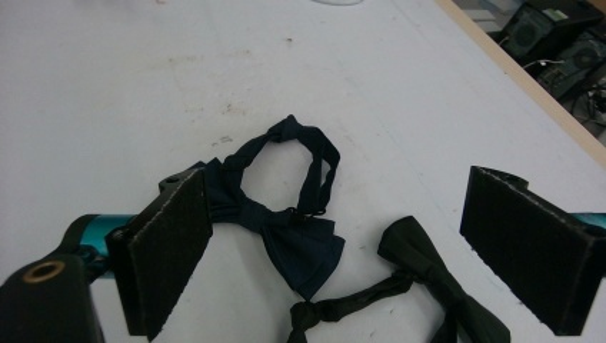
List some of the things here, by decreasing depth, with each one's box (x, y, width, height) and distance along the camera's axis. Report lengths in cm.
black computer tower: [537, 23, 69, 77]; 128.8 cm
black computer tower: [497, 0, 108, 76]; 121.8 cm
black bow tie: [289, 217, 221, 126]; 20.1 cm
navy blue bow tie: [194, 116, 150, 184]; 18.7 cm

